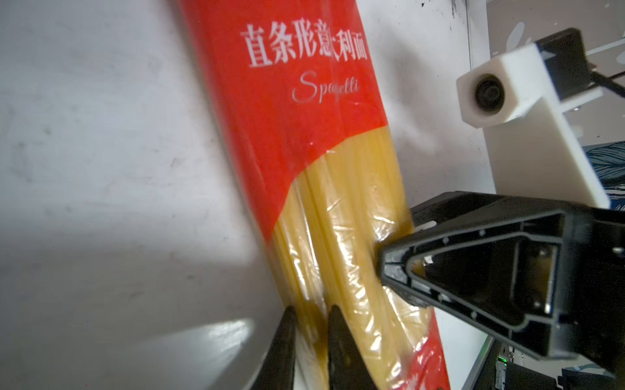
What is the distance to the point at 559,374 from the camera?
288mm

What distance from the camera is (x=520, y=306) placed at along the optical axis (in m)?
0.102

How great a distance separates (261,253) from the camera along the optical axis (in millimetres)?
95

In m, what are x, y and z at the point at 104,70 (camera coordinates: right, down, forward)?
(-0.059, -0.032, 0.062)

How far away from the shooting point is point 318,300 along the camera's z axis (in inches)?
3.57

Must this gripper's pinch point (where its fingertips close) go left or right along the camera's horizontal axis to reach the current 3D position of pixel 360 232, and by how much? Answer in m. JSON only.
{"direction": "right", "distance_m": 0.024}

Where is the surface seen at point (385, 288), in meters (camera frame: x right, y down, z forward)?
(0.038, 0.047, 0.111)

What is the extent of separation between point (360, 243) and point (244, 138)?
66 millimetres

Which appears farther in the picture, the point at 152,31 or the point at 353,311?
the point at 353,311

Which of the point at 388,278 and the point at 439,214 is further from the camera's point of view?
the point at 439,214

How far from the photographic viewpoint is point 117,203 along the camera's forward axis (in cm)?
6.2

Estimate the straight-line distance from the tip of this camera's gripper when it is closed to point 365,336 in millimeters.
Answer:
29

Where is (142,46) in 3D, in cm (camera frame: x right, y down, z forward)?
(-5.3, -4.2, 6.8)

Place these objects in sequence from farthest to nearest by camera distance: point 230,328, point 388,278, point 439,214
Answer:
point 439,214, point 388,278, point 230,328

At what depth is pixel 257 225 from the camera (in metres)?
0.088

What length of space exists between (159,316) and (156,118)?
0.058m

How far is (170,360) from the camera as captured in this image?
0.071 metres

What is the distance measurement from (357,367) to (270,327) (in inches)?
1.80

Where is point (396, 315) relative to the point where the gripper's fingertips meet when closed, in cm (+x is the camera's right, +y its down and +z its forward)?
(4.5, 1.0, 2.1)

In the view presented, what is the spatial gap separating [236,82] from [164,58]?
0.024m

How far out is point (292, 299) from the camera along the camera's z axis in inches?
3.48

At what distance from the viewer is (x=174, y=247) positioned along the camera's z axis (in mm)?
72

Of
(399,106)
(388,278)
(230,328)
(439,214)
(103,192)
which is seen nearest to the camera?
(103,192)

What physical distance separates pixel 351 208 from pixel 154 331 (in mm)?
81

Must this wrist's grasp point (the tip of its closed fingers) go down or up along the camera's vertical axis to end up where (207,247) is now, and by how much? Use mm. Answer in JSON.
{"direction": "up", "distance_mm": 31}

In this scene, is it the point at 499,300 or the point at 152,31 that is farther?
the point at 499,300

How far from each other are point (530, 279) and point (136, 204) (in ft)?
0.534
